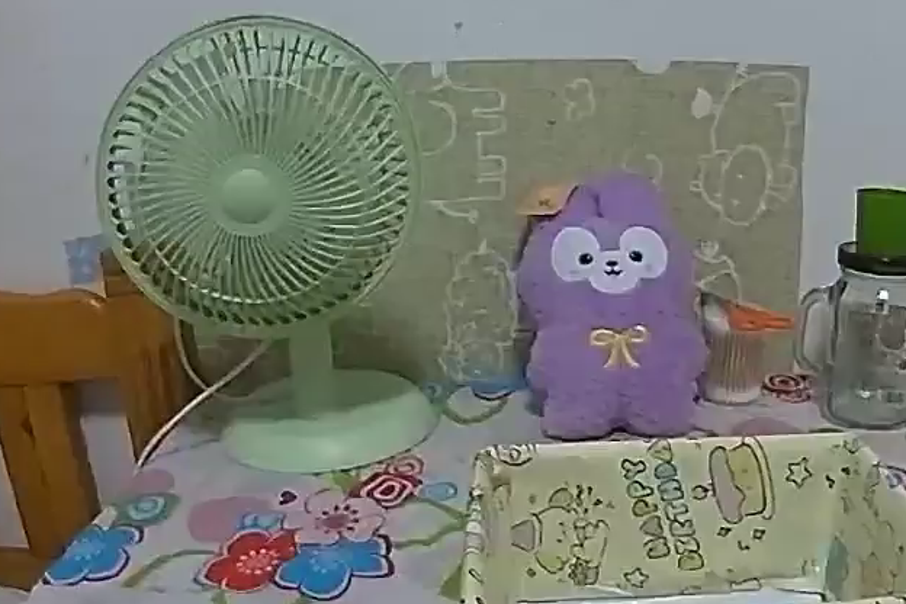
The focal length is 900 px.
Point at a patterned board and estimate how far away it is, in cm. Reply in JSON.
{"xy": [613, 138], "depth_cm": 75.8}
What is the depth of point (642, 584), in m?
0.46
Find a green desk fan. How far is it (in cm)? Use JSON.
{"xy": [264, 240], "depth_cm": 54.5}
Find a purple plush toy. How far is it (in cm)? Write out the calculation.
Location: (613, 312)
Edge pixels: (524, 318), (697, 297)
Size in pixels = sqrt((697 - 524)^2 + (318 - 297)^2) = 174 px
Physical size ≈ 14.0 cm
Depth = focal length * physical size / size in pixels = 900 * 14.0 / 174 = 72.4 cm
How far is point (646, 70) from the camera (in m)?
0.74
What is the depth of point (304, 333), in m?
0.68
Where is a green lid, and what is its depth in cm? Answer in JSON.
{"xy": [890, 222], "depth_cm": 65.2}
